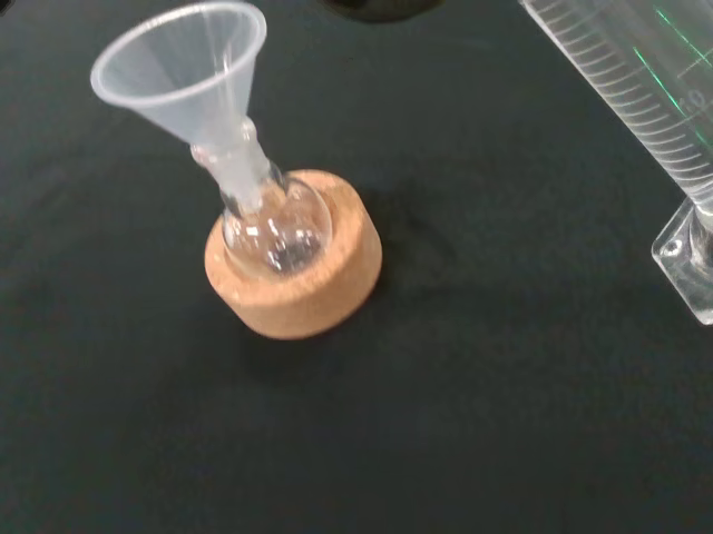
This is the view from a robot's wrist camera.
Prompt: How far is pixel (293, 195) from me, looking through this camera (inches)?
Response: 11.8 inches

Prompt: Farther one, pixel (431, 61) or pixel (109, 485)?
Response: Pixel (431, 61)

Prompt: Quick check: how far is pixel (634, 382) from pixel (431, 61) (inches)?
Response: 8.8 inches

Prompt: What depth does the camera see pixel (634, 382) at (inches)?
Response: 9.9 inches

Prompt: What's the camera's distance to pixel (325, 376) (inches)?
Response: 11.6 inches

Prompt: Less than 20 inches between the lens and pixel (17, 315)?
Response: Yes

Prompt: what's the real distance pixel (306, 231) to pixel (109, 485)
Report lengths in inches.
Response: 5.5 inches

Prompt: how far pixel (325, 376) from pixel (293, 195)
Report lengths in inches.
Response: 3.2 inches

